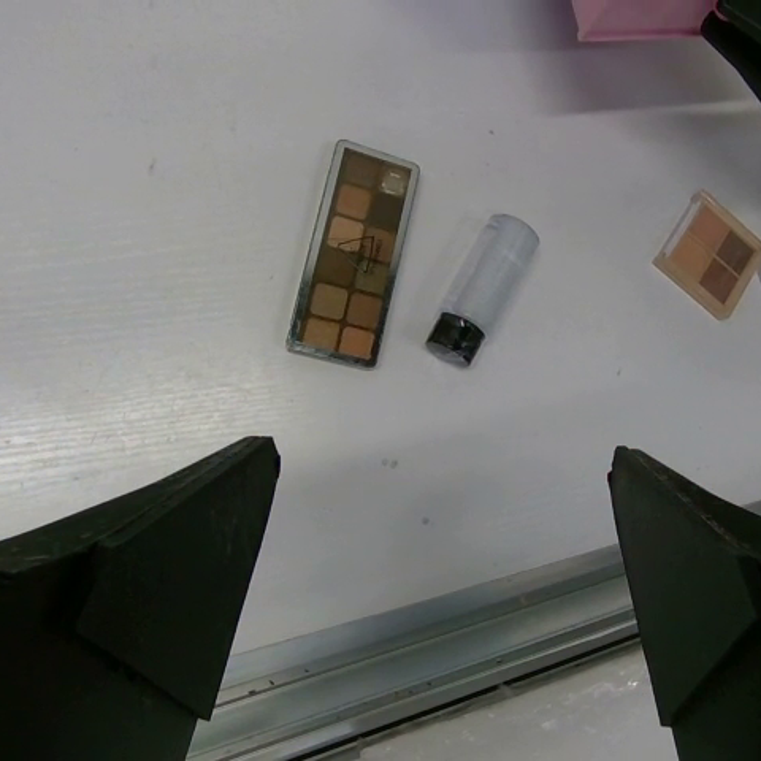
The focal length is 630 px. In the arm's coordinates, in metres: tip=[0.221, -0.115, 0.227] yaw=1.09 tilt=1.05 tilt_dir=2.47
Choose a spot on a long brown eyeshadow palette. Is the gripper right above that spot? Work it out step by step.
Long brown eyeshadow palette: at (354, 254)
Going straight down, the gripper lands at: (336, 464)
Error right in the picture ≈ 0.006 m
Error up in the picture ≈ 0.123 m
Picture right, in the arm's axes = (cos(yaw), sin(yaw)) = (cos(1.09), sin(1.09)) = (0.462, 0.887)
Picture up, in the arm's axes = (-sin(yaw), cos(yaw)) = (-0.887, 0.462)
Move = error right * picture right + error up * picture up = 0.006 * (0.462, 0.887) + 0.123 * (-0.887, 0.462) = (-0.106, 0.062) m
Target = tip + move = (0.221, -0.115) + (-0.106, 0.062) = (0.115, -0.053) m
Distance to move = sqrt((-0.106)^2 + 0.062^2) = 0.123 m
Lined up (within 0.02 m)? 0.123 >= 0.02, so no
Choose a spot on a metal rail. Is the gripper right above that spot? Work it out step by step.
Metal rail: at (592, 587)
Going straight down, the gripper lands at: (336, 464)
Error right in the picture ≈ 0.165 m
Error up in the picture ≈ -0.077 m
Picture right, in the arm's axes = (cos(yaw), sin(yaw)) = (cos(1.09), sin(1.09)) = (0.462, 0.887)
Picture up, in the arm's axes = (-sin(yaw), cos(yaw)) = (-0.887, 0.462)
Move = error right * picture right + error up * picture up = 0.165 * (0.462, 0.887) + (-0.077) * (-0.887, 0.462) = (0.145, 0.111) m
Target = tip + move = (0.221, -0.115) + (0.145, 0.111) = (0.366, -0.004) m
Distance to move = sqrt(0.145^2 + 0.111^2) = 0.183 m
Lined up (within 0.02 m)? 0.183 >= 0.02, so no
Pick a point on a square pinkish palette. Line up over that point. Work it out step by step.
Square pinkish palette: at (709, 254)
Going straight down, the gripper lands at: (336, 464)
Error right in the picture ≈ 0.255 m
Error up in the picture ≈ 0.151 m
Picture right, in the arm's axes = (cos(yaw), sin(yaw)) = (cos(1.09), sin(1.09)) = (0.462, 0.887)
Picture up, in the arm's axes = (-sin(yaw), cos(yaw)) = (-0.887, 0.462)
Move = error right * picture right + error up * picture up = 0.255 * (0.462, 0.887) + 0.151 * (-0.887, 0.462) = (-0.016, 0.296) m
Target = tip + move = (0.221, -0.115) + (-0.016, 0.296) = (0.205, 0.181) m
Distance to move = sqrt((-0.016)^2 + 0.296^2) = 0.296 m
Lined up before the move (within 0.02 m)? 0.296 >= 0.02, so no
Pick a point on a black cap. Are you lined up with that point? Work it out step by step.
Black cap: at (455, 338)
Going straight down, the gripper lands at: (336, 464)
Error right in the picture ≈ 0.061 m
Error up in the picture ≈ 0.071 m
Picture right, in the arm's axes = (cos(yaw), sin(yaw)) = (cos(1.09), sin(1.09)) = (0.462, 0.887)
Picture up, in the arm's axes = (-sin(yaw), cos(yaw)) = (-0.887, 0.462)
Move = error right * picture right + error up * picture up = 0.061 * (0.462, 0.887) + 0.071 * (-0.887, 0.462) = (-0.035, 0.087) m
Target = tip + move = (0.221, -0.115) + (-0.035, 0.087) = (0.186, -0.028) m
Distance to move = sqrt((-0.035)^2 + 0.087^2) = 0.094 m
Lined up (within 0.02 m)? 0.094 >= 0.02, so no
